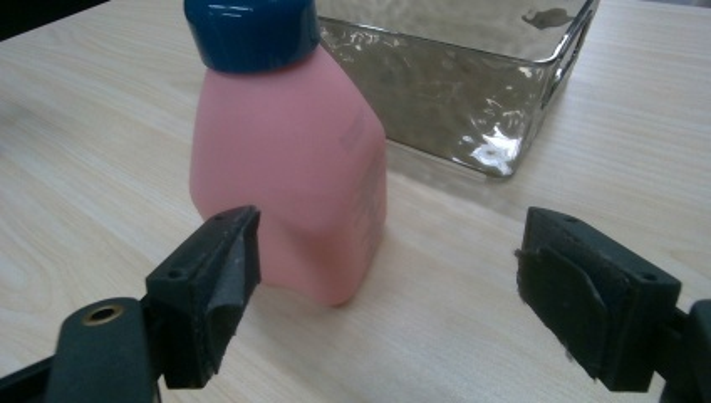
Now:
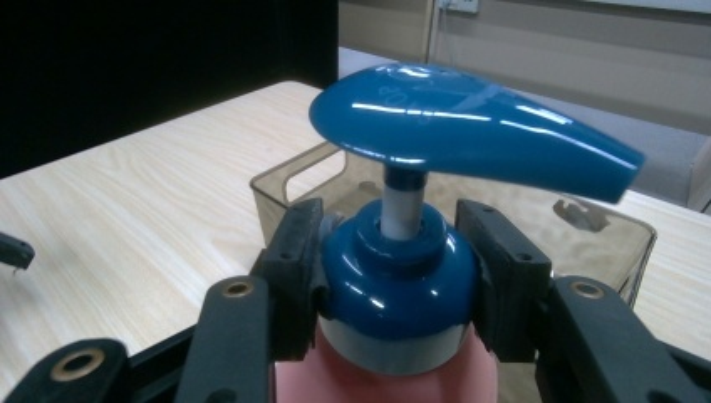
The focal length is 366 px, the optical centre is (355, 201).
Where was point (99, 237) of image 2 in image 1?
[52, 96]
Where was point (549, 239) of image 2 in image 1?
[509, 24]
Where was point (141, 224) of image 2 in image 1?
[95, 81]
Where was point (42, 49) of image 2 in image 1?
out of view
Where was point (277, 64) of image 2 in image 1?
out of view
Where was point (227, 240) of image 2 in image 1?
[185, 81]
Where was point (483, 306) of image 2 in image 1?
on the gripper
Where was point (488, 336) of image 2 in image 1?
on the gripper
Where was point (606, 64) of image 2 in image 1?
out of view
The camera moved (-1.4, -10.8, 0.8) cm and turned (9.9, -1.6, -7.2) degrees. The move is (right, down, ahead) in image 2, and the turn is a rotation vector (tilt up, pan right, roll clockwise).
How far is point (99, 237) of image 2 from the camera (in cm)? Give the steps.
Same point in image 1: (52, 96)
Lens distortion: small
Corrected for the turn = (52, 96) rotated by (-9.9, 1.6, 7.2) degrees = (91, 129)
Shift in y = 129 - 237 = -108 px
Pixels from centre = 129 - 201 = -72 px
Depth = (focal length * move down - pixels from centre * move ahead) / shift = (366 * (-10.8) - (-72) * 0.8) / (-108) = (-3952.8 - (-57.6)) / (-108) = -3895.2 / (-108) = 36.1 cm
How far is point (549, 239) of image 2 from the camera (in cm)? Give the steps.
Same point in image 1: (509, 24)
Lens distortion: small
Corrected for the turn = (509, 24) rotated by (-9.9, 1.6, 7.2) degrees = (528, 115)
Shift in y = 115 - 239 = -124 px
Pixels from centre = 115 - 201 = -86 px
Depth = (focal length * move down - pixels from centre * move ahead) / shift = (366 * (-10.8) - (-86) * 0.8) / (-124) = (-3952.8 - (-68.8)) / (-124) = -3884 / (-124) = 31.3 cm
